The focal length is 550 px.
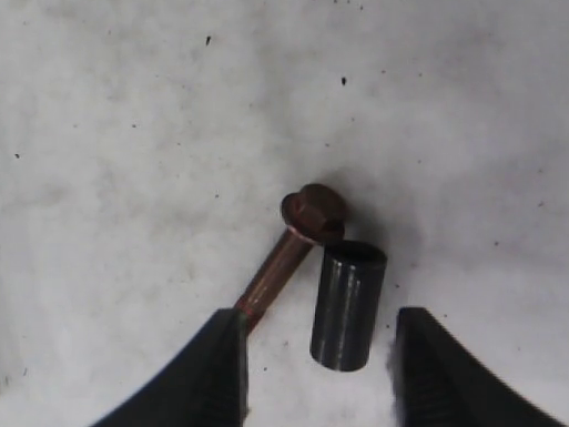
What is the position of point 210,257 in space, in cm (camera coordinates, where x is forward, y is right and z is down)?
(19.0, -2.5, 1.5)

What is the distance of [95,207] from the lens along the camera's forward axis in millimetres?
211

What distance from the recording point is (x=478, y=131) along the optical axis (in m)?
0.138

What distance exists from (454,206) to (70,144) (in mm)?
143

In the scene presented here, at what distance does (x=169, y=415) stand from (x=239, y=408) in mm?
43

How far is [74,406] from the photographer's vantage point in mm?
244

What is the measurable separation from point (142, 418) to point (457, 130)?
0.103 m

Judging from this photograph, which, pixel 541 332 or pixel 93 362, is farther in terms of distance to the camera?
pixel 93 362

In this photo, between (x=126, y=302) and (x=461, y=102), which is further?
(x=126, y=302)

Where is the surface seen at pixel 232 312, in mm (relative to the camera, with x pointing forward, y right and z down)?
(114, -11, 20)

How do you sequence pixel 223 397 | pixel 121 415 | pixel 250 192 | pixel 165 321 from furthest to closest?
1. pixel 165 321
2. pixel 250 192
3. pixel 223 397
4. pixel 121 415

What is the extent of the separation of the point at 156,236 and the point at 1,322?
4.19 inches

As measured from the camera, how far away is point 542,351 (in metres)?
0.143

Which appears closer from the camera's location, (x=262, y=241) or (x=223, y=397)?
(x=223, y=397)

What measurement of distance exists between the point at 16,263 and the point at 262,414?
126 mm

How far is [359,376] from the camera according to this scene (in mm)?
172

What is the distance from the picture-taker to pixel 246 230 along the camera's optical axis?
18.0cm

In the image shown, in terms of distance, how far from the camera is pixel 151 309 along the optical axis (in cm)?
20.9

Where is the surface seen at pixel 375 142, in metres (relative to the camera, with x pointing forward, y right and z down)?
(0.152, 0.026, -0.020)

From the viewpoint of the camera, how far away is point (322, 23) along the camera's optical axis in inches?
5.98

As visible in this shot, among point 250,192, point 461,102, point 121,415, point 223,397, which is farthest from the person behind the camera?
point 250,192

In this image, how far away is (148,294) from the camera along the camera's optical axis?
0.683 feet

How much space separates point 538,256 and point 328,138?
0.065 meters
